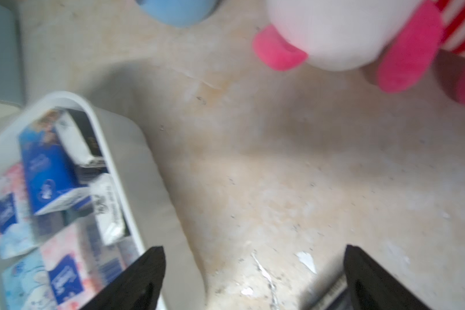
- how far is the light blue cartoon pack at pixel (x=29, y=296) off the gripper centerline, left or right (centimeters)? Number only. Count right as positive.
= -18.4
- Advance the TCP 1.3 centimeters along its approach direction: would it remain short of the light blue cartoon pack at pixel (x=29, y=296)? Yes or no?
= yes
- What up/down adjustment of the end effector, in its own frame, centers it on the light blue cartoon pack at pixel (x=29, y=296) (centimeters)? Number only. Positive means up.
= -9.0
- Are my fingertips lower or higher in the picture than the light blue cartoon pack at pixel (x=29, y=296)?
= higher
